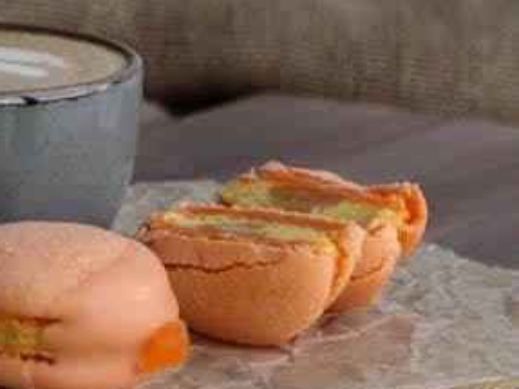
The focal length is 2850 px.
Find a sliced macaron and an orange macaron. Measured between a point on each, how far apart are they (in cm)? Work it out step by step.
Sliced macaron: pixel (252, 268), depth ≈ 63.6 cm
Orange macaron: pixel (55, 308), depth ≈ 60.3 cm
Offset across the image ≈ 4.4 cm
Depth offset = 63.6 - 60.3 = 3.3 cm
Total distance = √(offset across the image² + depth offset²) = √(4.4² + 3.3²) = 5.5 cm
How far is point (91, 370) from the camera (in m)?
0.60
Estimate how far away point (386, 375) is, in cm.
63.0
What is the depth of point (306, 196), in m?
0.69
